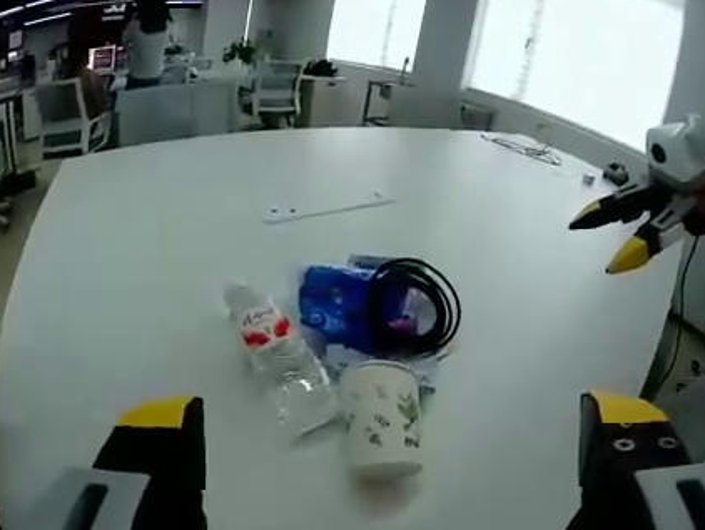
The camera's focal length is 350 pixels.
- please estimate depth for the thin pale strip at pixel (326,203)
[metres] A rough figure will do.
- 0.7 metres
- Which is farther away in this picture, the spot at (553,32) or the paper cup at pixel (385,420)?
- the spot at (553,32)
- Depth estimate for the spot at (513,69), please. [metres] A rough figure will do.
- 2.3 metres
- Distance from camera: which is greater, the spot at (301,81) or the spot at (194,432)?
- the spot at (301,81)
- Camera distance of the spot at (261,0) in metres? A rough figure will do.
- 5.0 metres
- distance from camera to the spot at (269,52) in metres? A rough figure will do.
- 5.2 metres
